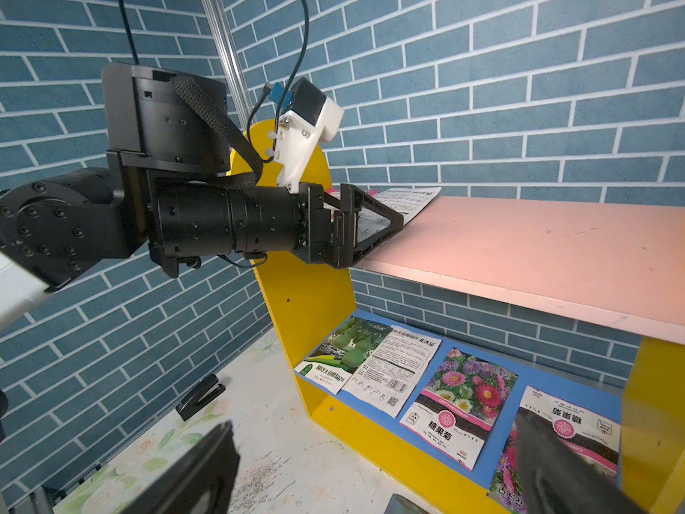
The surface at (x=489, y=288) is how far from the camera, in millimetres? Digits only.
222
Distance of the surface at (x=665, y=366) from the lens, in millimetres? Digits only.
237
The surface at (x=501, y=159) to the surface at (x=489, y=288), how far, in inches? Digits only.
15.3
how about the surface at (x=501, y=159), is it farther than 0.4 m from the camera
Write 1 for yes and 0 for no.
1
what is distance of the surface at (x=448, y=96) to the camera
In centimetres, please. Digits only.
52.1
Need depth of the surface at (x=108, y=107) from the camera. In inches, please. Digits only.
7.6
